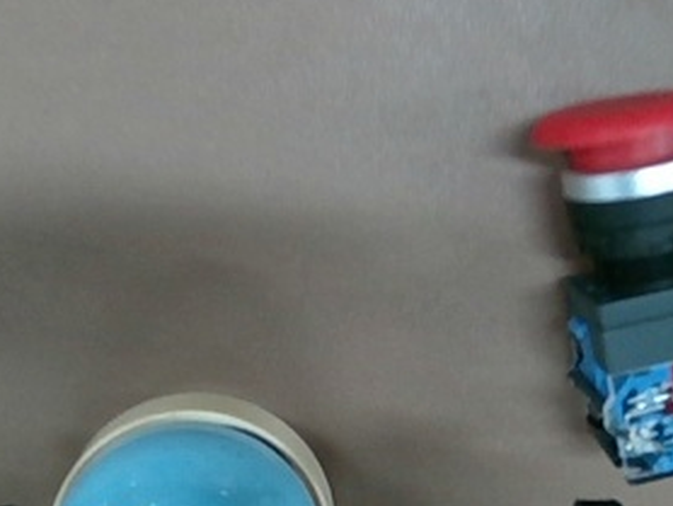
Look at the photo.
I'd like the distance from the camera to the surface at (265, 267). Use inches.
approx. 8.3 inches
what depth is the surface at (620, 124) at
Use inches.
approx. 7.0 inches
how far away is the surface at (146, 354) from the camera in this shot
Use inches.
approx. 8.5 inches
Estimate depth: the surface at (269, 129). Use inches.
approx. 8.2 inches
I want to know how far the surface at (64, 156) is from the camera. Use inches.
approx. 8.2 inches
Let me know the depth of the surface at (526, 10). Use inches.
approx. 8.0 inches
